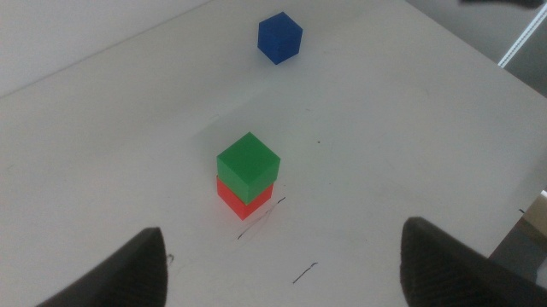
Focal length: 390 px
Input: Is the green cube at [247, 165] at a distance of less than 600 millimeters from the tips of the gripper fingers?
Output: Yes.
